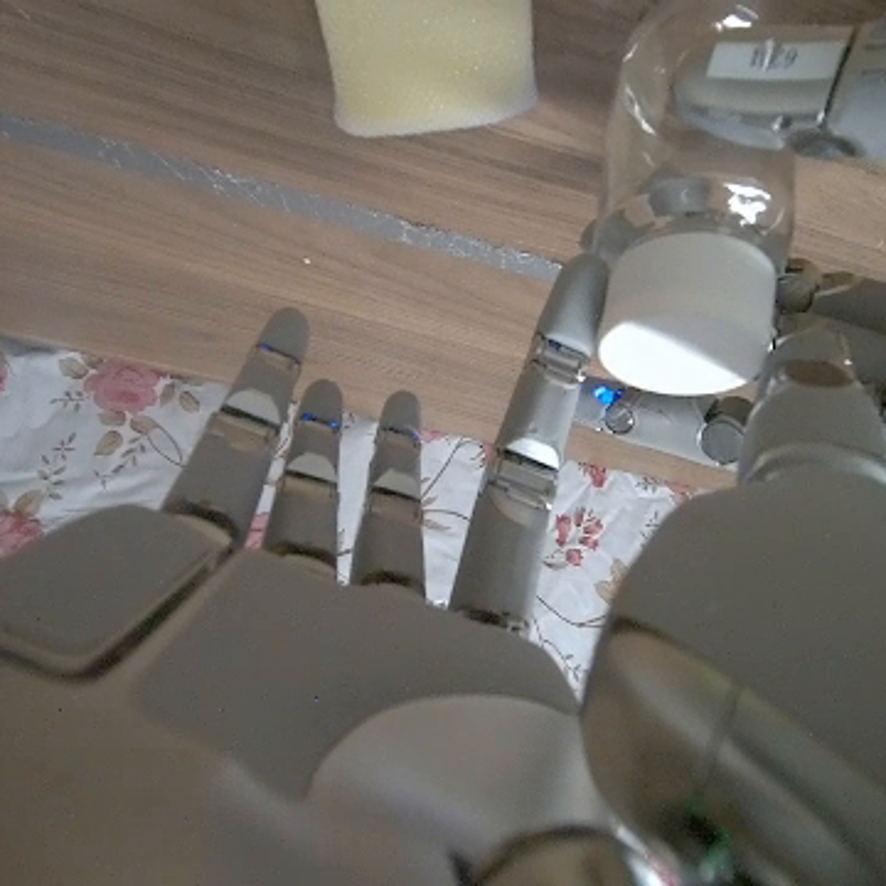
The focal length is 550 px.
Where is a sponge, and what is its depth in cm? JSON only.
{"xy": [429, 57], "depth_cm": 18.9}
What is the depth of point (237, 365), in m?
0.473
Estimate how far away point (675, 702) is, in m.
0.047
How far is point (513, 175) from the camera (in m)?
0.260
